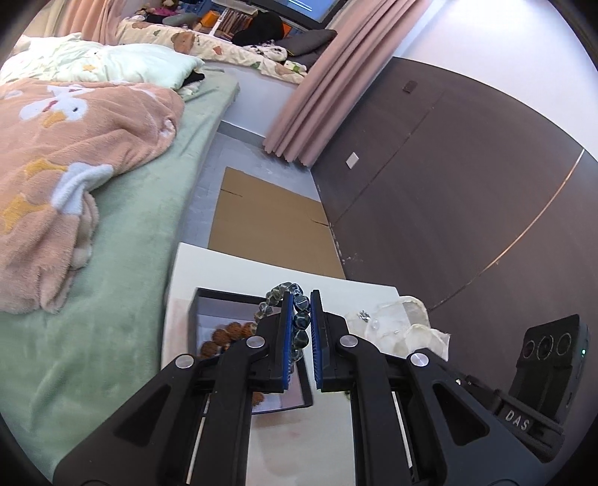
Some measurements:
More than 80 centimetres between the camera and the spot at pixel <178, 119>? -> No.
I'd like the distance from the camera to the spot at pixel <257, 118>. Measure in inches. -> 60.0 inches.
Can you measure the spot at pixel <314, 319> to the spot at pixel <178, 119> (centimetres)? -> 55.3 centimetres.
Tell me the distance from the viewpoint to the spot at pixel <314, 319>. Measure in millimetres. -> 97 millimetres.
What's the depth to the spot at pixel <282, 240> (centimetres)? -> 111.9 centimetres.
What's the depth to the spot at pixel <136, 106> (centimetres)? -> 30.7 centimetres.
